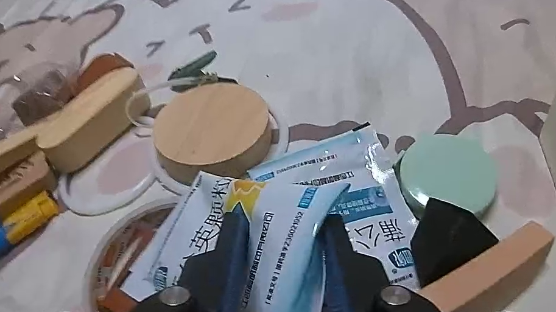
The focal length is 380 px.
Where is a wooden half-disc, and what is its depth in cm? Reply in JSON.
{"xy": [213, 129], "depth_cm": 19.8}
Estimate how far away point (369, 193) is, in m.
0.17
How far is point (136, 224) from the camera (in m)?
0.17
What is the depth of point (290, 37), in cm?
27.5
